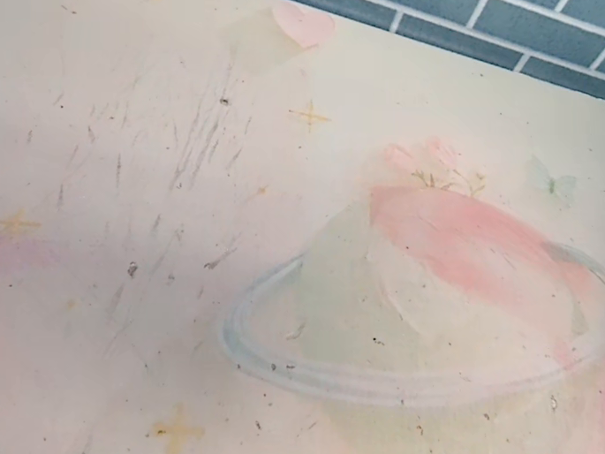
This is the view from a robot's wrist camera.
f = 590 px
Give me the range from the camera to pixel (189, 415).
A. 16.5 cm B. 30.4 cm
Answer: B.
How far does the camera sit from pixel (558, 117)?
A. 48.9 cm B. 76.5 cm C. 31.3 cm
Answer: A.
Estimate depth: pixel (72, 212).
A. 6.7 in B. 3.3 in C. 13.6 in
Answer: C.
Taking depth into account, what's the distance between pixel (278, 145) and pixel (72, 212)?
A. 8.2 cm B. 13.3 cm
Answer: B.
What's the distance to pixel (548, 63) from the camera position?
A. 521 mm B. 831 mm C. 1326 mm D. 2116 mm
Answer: A.
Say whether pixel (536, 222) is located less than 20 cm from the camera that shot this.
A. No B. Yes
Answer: A.
